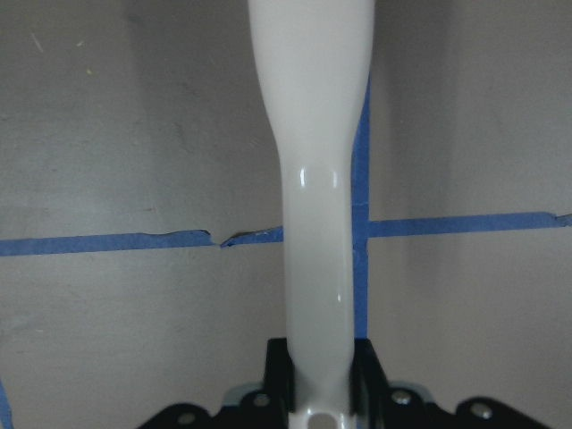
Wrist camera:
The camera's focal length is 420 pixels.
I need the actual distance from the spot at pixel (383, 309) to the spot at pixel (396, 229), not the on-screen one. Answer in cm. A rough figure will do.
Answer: 5 centimetres
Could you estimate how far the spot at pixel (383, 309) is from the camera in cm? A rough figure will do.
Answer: 25 centimetres
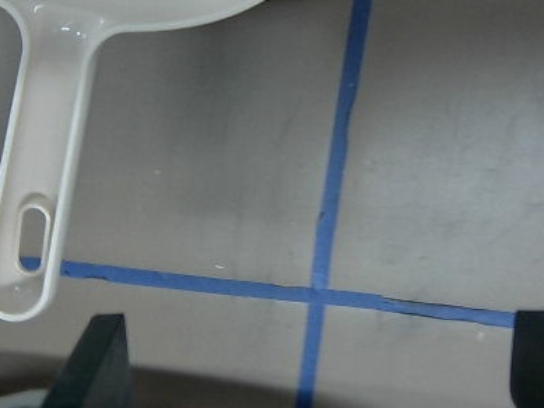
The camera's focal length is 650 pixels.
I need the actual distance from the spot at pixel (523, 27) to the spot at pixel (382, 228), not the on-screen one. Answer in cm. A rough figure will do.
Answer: 13 centimetres
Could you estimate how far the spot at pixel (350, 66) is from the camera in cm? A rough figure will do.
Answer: 34 centimetres
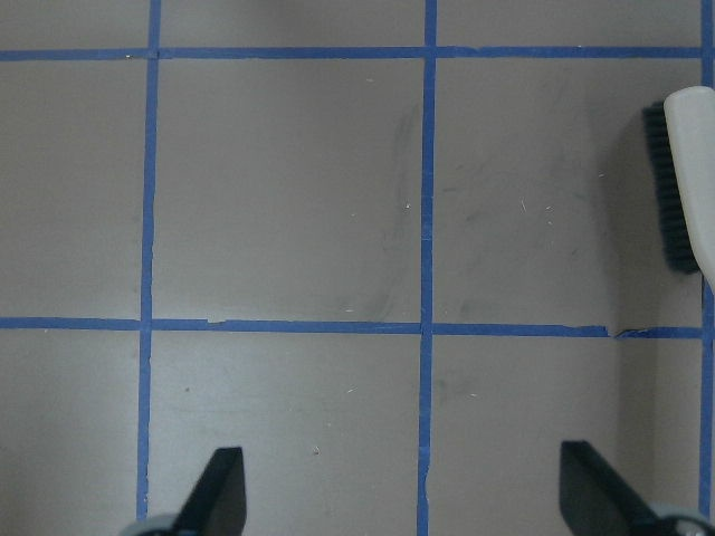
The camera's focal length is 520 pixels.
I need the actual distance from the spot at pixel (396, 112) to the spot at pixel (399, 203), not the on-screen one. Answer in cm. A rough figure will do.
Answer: 8 centimetres
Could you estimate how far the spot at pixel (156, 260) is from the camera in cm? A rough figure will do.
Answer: 45 centimetres
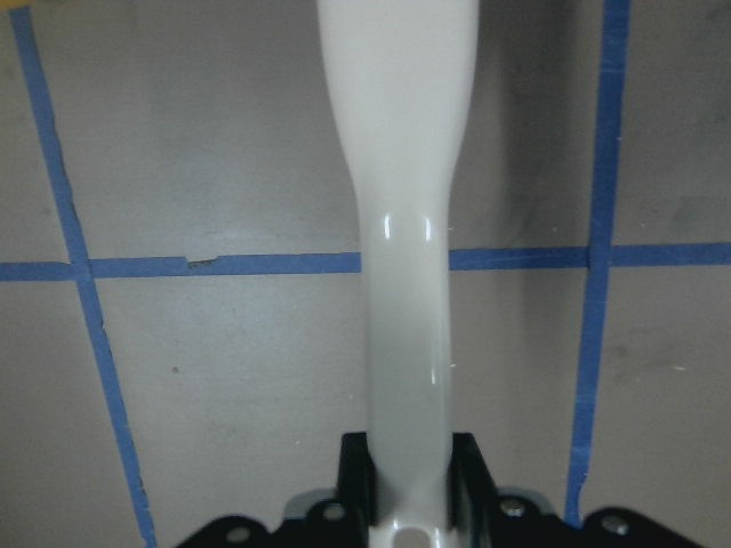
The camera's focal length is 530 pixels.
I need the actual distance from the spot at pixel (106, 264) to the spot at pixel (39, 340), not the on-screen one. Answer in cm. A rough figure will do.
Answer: 6 centimetres
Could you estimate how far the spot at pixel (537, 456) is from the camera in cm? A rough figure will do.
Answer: 27 centimetres
